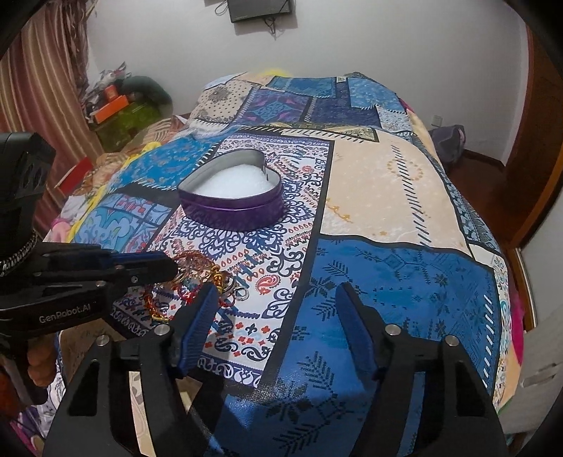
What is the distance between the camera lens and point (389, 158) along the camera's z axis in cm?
27.0

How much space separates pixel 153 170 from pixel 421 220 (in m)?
0.375

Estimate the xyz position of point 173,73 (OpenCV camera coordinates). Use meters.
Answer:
(-0.798, -1.259, 1.241)

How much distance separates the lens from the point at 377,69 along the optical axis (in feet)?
3.309

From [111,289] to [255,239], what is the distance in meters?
0.118

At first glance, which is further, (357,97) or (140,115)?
(140,115)

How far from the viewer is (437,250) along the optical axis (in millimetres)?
152

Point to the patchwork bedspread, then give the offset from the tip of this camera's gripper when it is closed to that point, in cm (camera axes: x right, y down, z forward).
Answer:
(387, 183), offset (13.5, -9.5, 10.2)

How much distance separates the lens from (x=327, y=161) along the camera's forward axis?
268 millimetres

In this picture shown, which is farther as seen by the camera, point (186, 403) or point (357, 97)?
point (357, 97)

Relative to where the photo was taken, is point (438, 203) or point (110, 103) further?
point (110, 103)

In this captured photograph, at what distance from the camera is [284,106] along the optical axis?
55.1 centimetres

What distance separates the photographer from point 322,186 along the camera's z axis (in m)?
0.234

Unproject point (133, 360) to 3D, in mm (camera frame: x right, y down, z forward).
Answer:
(-51, 47, 57)

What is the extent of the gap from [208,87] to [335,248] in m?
0.789

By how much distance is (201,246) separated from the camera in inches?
7.29

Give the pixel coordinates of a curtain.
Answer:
(42, 91)

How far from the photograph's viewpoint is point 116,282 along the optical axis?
10.6 cm

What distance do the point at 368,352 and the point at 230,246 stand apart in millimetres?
137
